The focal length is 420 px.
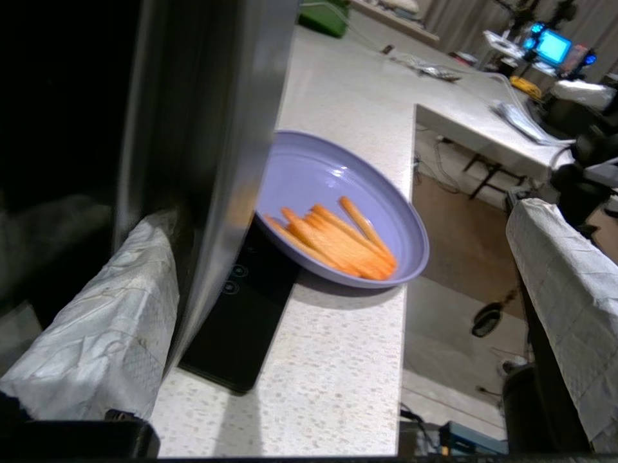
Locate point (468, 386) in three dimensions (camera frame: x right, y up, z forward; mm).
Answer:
(538, -521, 1395)

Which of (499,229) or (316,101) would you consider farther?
(499,229)

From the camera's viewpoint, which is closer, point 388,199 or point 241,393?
point 241,393

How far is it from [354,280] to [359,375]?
73 mm

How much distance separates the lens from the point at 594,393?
7.7 centimetres

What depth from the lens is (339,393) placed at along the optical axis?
27.8 cm

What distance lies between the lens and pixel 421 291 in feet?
5.428

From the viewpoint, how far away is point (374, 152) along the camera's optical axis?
56.9 cm

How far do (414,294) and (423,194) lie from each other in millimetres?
722

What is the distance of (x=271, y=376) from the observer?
268mm

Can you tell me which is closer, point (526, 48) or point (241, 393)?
point (241, 393)

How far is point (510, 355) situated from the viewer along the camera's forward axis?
157.2 cm

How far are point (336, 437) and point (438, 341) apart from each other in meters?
1.349

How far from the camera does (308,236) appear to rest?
359mm

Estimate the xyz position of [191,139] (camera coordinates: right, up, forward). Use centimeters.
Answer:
(-3.2, 2.5, 11.6)

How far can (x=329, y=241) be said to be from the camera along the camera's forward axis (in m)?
0.370

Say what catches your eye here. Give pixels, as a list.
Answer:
- handle strip (211, 128)

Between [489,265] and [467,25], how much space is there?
6.674 feet
